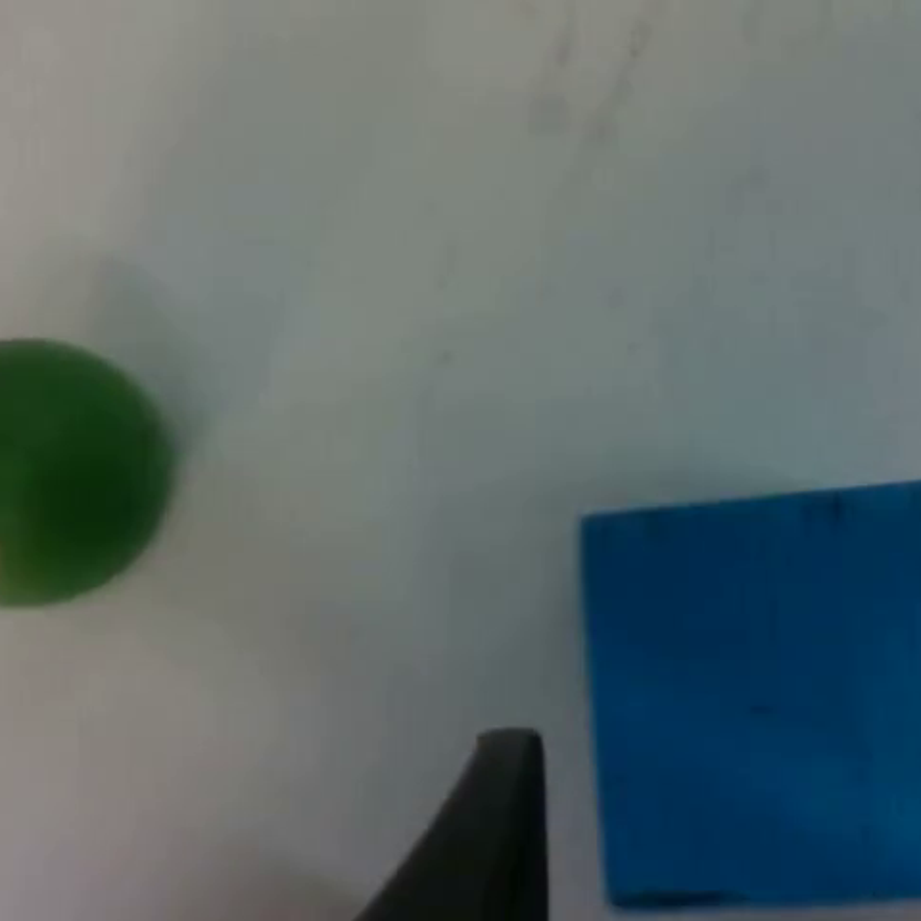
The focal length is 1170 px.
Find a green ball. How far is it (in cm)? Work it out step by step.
Position in the image: (60, 446)
Endpoints: (63, 344), (63, 599)
Size in pixels = 599 - 344 = 255 px
Real size ≈ 4.0 cm
Depth = focal length * real size / size in pixels = 1170 * 4.0 / 255 = 18.4 cm
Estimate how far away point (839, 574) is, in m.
0.133
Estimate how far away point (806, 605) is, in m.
0.133
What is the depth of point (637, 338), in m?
0.193
